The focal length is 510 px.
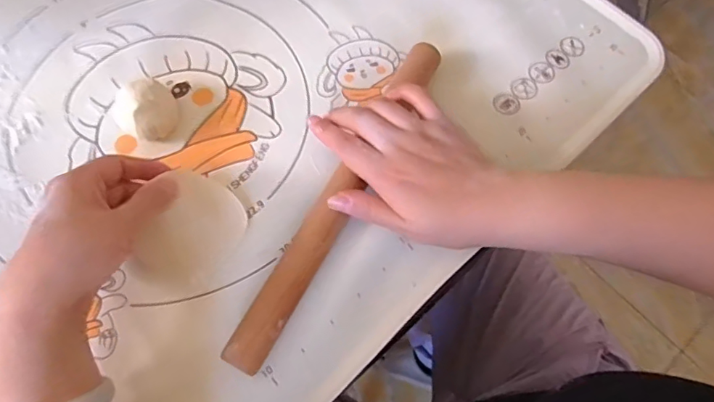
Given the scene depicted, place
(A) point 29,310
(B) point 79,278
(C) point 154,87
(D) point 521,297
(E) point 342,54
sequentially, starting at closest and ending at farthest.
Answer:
(A) point 29,310 < (B) point 79,278 < (C) point 154,87 < (E) point 342,54 < (D) point 521,297

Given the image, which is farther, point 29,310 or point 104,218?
point 104,218

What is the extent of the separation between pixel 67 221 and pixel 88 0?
0.831ft

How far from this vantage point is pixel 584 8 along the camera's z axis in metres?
0.44

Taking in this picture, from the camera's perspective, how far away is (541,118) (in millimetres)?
398

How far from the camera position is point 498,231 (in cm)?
31.9

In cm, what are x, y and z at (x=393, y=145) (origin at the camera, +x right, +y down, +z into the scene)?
(2.4, -3.7, 33.7)

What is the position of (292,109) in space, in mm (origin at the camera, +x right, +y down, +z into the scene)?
(-51, -72, 400)

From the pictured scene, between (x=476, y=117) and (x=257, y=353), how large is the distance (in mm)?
238

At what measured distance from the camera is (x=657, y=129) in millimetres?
1288

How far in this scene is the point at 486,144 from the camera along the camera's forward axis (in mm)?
388

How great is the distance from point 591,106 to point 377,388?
80.0 cm

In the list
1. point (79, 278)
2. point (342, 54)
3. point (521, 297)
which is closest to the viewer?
point (79, 278)

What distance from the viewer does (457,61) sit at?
16.47 inches

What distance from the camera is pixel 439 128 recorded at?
1.121ft

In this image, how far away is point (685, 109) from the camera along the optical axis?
1318mm

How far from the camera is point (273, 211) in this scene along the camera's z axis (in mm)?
369

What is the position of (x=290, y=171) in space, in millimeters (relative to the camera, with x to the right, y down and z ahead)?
(-50, -22, 382)

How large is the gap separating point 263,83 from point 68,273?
8.29 inches

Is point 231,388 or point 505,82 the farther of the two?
point 505,82

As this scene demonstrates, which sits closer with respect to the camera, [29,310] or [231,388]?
[29,310]

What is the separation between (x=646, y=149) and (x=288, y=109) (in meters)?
1.17
